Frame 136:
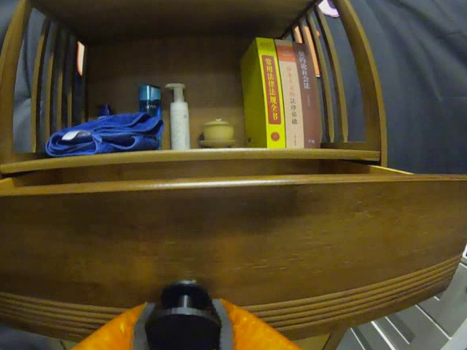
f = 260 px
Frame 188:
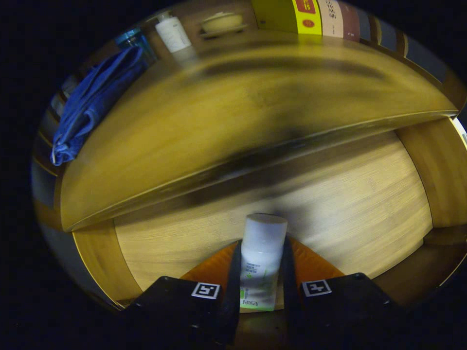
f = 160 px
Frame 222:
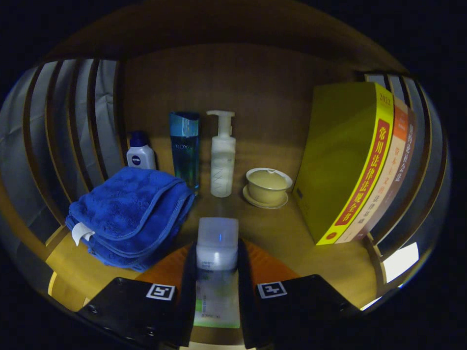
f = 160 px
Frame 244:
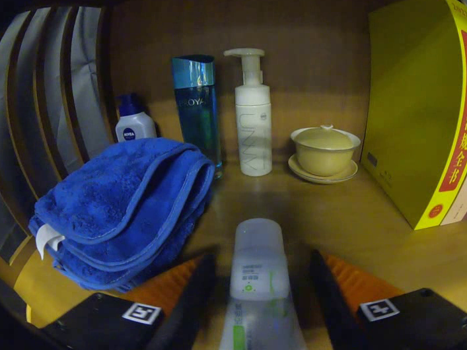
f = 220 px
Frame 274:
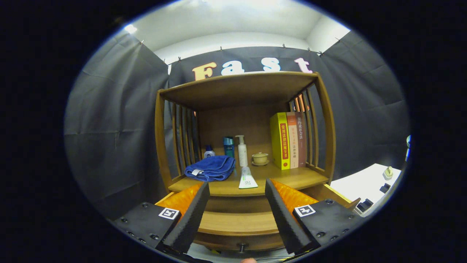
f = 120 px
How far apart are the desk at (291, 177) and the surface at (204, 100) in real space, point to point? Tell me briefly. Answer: Around 19.9 inches.
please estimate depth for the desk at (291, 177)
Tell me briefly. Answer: I'd say 14.7 inches.
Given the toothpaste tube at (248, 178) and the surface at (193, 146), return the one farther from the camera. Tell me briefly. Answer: The surface at (193, 146) lies farther out.
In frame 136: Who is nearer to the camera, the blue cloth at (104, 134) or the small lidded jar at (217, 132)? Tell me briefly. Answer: Going with the blue cloth.
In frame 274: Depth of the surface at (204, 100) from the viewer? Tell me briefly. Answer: Around 19.6 inches.
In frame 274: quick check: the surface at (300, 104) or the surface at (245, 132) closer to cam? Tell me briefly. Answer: Should be the surface at (300, 104).
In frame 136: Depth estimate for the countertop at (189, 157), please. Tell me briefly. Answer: Close to 12.0 inches.
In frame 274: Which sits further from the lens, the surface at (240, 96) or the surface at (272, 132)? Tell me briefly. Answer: That would be the surface at (272, 132).
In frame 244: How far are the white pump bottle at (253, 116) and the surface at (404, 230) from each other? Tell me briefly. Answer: 8.7 inches or so.
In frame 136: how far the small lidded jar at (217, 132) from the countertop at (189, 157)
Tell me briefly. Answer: 12.2 inches
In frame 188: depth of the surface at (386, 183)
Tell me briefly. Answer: It's 4.5 inches away.
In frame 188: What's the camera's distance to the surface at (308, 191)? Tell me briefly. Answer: 5.3 inches.
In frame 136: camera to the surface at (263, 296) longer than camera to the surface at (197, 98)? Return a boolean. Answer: false
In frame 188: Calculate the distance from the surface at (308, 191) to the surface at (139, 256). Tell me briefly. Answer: The distance is about 9.9 inches.
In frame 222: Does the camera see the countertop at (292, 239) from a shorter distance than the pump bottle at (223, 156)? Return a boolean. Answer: true
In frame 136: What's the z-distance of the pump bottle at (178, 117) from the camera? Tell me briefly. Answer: Its depth is about 24.2 inches.
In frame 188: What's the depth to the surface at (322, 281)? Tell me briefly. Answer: 2.3 inches.
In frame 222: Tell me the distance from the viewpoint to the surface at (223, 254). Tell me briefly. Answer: The camera is 4.0 inches from the surface at (223, 254).
